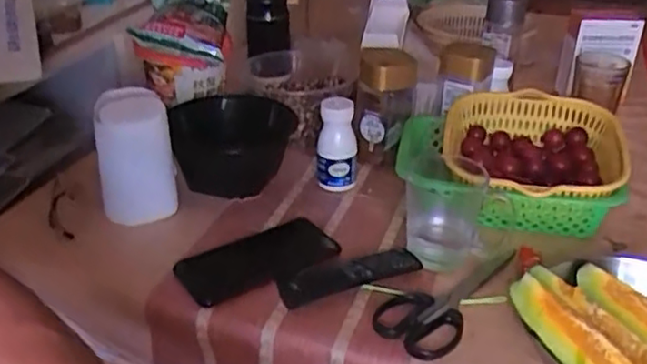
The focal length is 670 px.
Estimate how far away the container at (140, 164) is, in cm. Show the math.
Opposite edges: (127, 87), (143, 224)
Real size ≈ 15.7 cm
Size in the image = √((143 - 127)² + (224 - 87)²) = 138 px
Distance = focal length · real size / size in the image = 670 · 15.7 / 138 = 76.2 cm
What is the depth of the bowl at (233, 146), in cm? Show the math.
Opposite edges: (169, 126), (297, 126)
Real size ≈ 16.2 cm
Size in the image = 297 - 169 = 128 px
Distance = focal length · real size / size in the image = 670 · 16.2 / 128 = 84.8 cm
